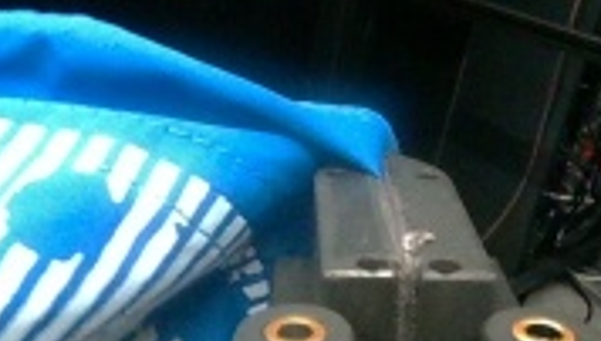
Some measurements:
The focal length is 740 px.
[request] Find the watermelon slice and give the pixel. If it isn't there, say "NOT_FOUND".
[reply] NOT_FOUND
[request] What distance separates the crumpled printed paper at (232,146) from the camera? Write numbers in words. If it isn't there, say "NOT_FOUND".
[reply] NOT_FOUND
[request] Give the pixel coordinates of the blue cap fabric. If it isn't there, say "NOT_FOUND".
[reply] (8,221)
